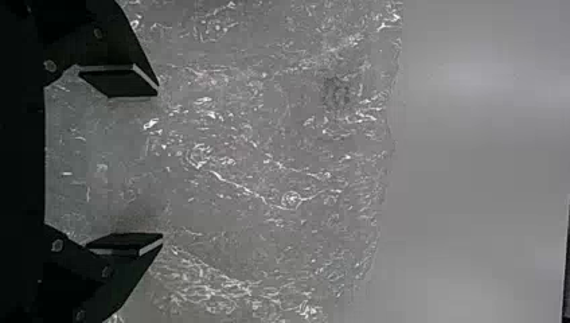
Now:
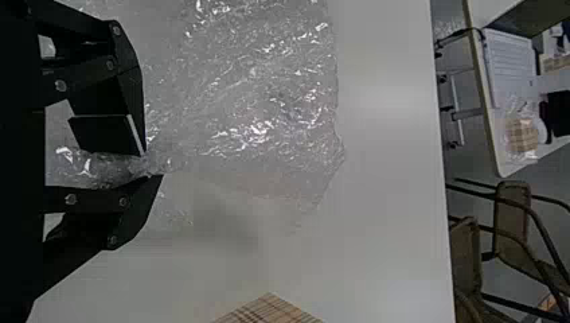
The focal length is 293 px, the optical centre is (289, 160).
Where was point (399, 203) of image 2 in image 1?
[504, 232]
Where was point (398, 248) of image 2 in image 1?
[493, 298]
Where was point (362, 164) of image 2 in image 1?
[453, 170]
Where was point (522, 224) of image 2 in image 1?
out of view
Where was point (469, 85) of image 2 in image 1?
out of view
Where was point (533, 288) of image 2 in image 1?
out of view
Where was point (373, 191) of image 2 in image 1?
[465, 212]
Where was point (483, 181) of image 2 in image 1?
out of view
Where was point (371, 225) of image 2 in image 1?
[456, 264]
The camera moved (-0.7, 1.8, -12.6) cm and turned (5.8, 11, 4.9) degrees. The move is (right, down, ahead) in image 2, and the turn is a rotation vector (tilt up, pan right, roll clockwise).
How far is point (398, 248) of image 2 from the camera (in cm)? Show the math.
Match in image 1: (493, 298)
Lens distortion: small
With the camera's turn undone = (493, 298) rotated by (-5.8, -11, -4.9) degrees = (437, 303)
Disparity in y = 303 - 248 = 55 px
Pixels from centre = 303 - 160 = 143 px
Depth = (focal length · move down - pixels from centre · move ahead) / disparity = (293 · 1.8 - 143 · (-12.6)) / 55 = (527.4 - (-1801.8)) / 55 = 2329.2 / 55 = 42.3 cm
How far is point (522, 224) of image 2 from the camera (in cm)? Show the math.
Match in image 1: out of view, so can't triangulate
Estimated depth ≈ 146.5 cm
